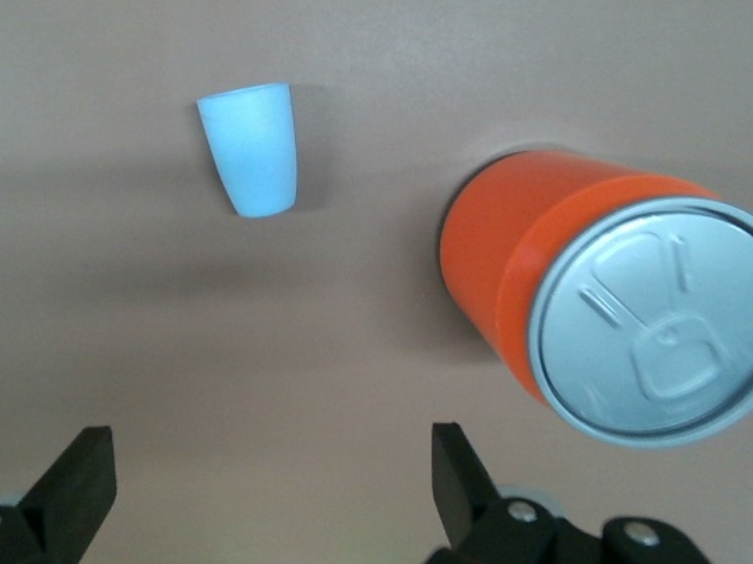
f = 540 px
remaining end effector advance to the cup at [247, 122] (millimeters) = 272
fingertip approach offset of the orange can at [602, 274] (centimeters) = 16
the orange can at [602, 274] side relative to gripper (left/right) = right
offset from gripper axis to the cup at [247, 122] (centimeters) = 3 to the left, 12 up
